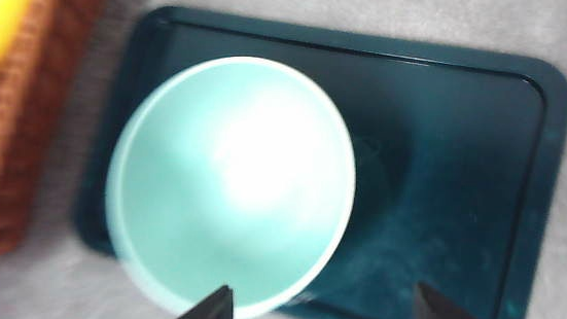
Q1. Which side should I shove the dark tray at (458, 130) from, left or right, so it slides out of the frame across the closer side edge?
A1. left

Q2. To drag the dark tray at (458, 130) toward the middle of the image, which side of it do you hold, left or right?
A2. left

